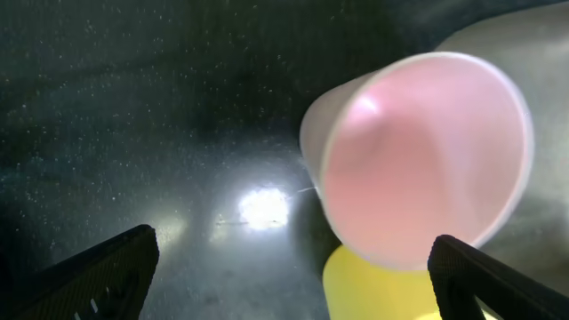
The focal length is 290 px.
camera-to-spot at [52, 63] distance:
14 cm
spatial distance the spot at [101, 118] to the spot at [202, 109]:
5 cm
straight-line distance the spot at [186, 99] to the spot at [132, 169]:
5 cm
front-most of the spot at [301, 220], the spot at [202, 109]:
the spot at [202, 109]
